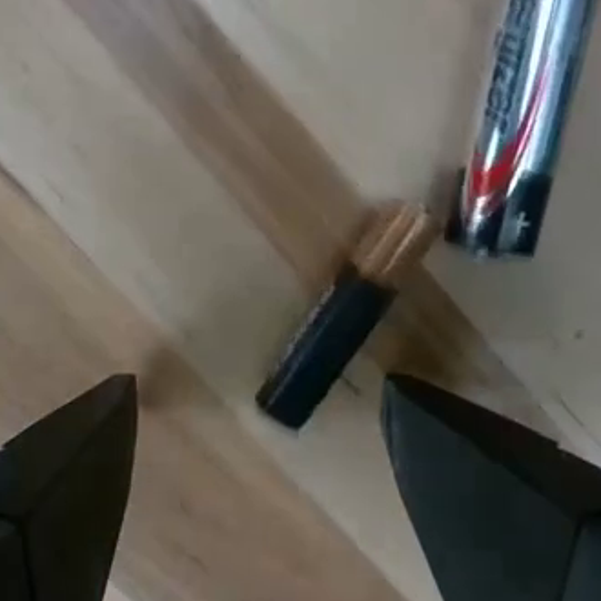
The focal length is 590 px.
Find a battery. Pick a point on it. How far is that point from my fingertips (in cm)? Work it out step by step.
Where the fingertips would meet: pixel (269, 403), depth ≈ 11.0 cm
Battery: pixel (541, 39), depth ≈ 9.0 cm
Forward = object depth - fingertip depth = 9.0 - 11.0 = -2.0 cm
Right of the fingertips ≈ 4.0 cm
Down from the fingertips ≈ -5.9 cm
Total distance = √(forward² + right² + down²) = √((-2.0)² + 4.0² + (-5.9)²) = 7.4 cm
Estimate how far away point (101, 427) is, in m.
0.082
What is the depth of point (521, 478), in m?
0.068
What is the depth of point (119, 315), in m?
0.112
